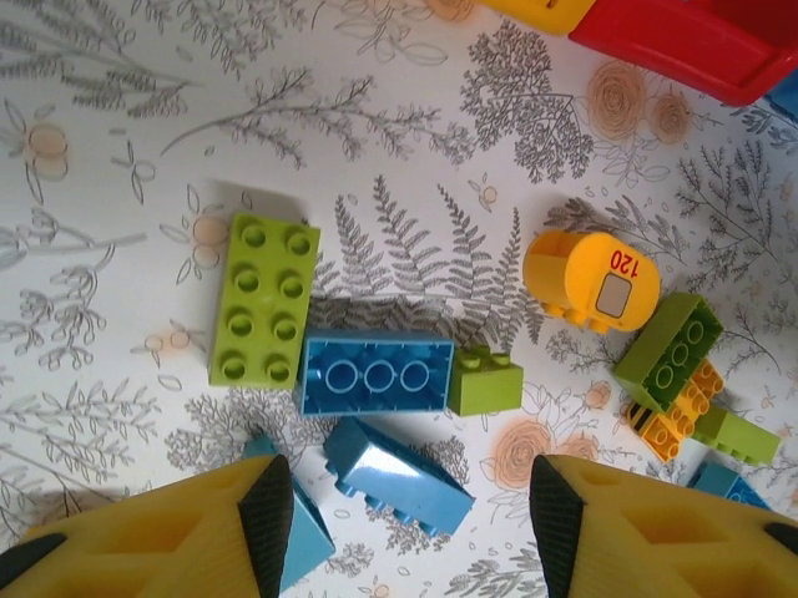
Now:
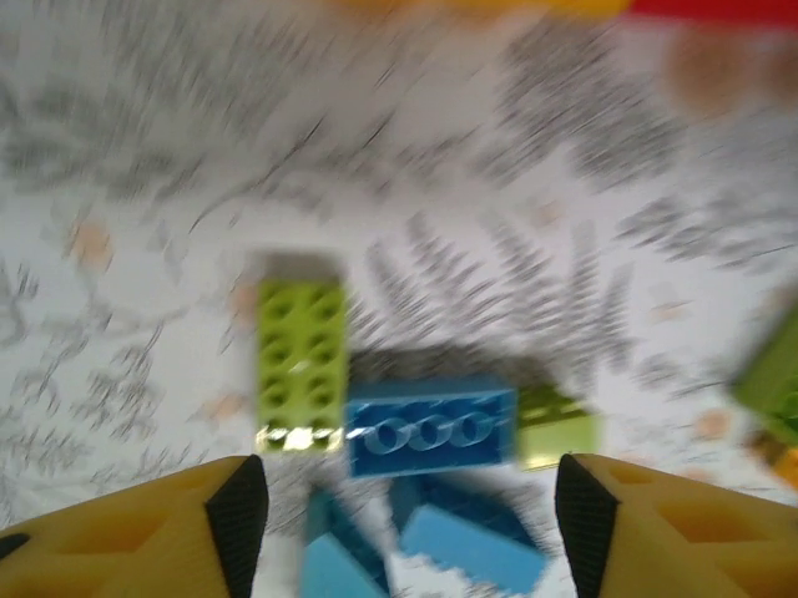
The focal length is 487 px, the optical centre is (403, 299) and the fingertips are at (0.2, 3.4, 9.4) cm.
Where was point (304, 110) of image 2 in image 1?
[292, 57]
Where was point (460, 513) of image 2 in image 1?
[400, 454]
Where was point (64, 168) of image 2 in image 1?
[28, 59]
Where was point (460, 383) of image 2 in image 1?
[409, 333]
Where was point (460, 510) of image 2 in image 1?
[400, 450]
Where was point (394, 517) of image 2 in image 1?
[334, 458]
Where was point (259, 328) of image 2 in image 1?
[222, 262]
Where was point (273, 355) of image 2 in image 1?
[241, 286]
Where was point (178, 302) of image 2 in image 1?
[137, 225]
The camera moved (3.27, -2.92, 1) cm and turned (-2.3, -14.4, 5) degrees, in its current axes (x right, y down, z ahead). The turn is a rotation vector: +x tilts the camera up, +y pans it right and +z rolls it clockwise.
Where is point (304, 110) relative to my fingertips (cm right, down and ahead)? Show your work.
Same point in image 1: (292, 57)
Lens distortion: small
Without the rotation = (292, 57) rotated by (2.3, 14.4, -5) degrees = (394, 45)
Disparity in x = 394 - 304 = 90 px
Pixels from centre = 394 - 403 = -9 px
Depth = (focal length * move right - pixels from centre * move ahead) / disparity = (487 * 3.27 - (-9) * 1) / 90 = (1592.49 - (-9)) / 90 = 1601.49 / 90 = 17.8 cm
Right of the camera = (x - centre x) * depth / focal length = (304 - 403) * 17.8 / 487 = -3.6 cm
Down from the camera = (y - centre y) * depth / focal length = (110 - 299) * 17.8 / 487 = -6.9 cm
Offset = (right, down, depth) - fingertips = (-3.6, -6.9, 17.8) - (0.2, 3.4, 9.4) = (-3.8, -10.3, 8.4) cm
Is that point where the fingertips would close? no
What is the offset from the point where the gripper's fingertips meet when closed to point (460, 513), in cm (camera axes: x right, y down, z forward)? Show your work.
Same point in image 1: (400, 454)
Lens distortion: small
Without the rotation = (400, 454) rotated by (2.3, 14.4, -5) degrees = (537, 432)
Disparity in y = 432 - 513 = -81 px
Pixels from centre = 432 - 299 = 133 px
Depth = (focal length * move down - pixels from centre * move ahead) / disparity = (487 * (-2.92) - 133 * 1) / (-81) = (-1422.04 - 133) / (-81) = -1555.04 / (-81) = 19.2 cm
Right of the camera = (x - centre x) * depth / focal length = (460 - 403) * 19.2 / 487 = 2.2 cm
Down from the camera = (y - centre y) * depth / focal length = (513 - 299) * 19.2 / 487 = 8.4 cm
Offset = (right, down, depth) - fingertips = (2.2, 8.4, 19.2) - (0.2, 3.4, 9.4) = (2.0, 5.0, 9.8) cm
Is that point where the fingertips would close? no
